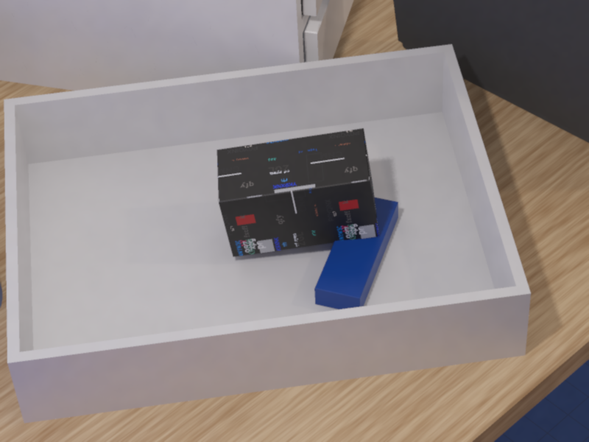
How far is the box @ x=297, y=192 from me, looking through this camera?
Answer: 1.30 m
How far do you reckon the block @ x=355, y=263 is from the box @ x=297, y=192?
Answer: 0.08 m
What's the spatial distance between the spot at pixel x=344, y=169 and the spot at pixel x=502, y=301?
Answer: 0.18 m
dist the spot at pixel x=297, y=431 to the spot at pixel x=374, y=354?
Answer: 0.09 m
Which of the spot at pixel x=297, y=431 and the spot at pixel x=95, y=32 is the camera farther from?
Answer: the spot at pixel x=95, y=32
If you measured straight from the spot at pixel x=49, y=15 to the spot at pixel x=439, y=48 with a ruler, what would you get?
Answer: 0.36 m
Which object, the spot at pixel x=439, y=48 or the spot at pixel x=502, y=301, has more distance to the camera?
Answer: the spot at pixel x=439, y=48
Which has the larger distance to the camera, the spot at pixel x=374, y=354 or the spot at pixel x=49, y=15?
Answer: the spot at pixel x=49, y=15
